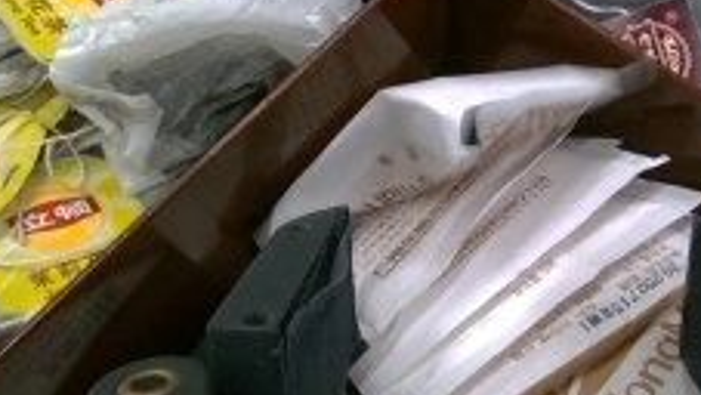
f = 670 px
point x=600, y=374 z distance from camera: 99 mm.
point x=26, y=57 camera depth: 134 mm.
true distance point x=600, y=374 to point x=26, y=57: 115 mm.
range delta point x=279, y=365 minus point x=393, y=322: -39 mm.
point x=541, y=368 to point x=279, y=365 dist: 46 mm.
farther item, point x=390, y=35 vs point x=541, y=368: Point x=390, y=35.
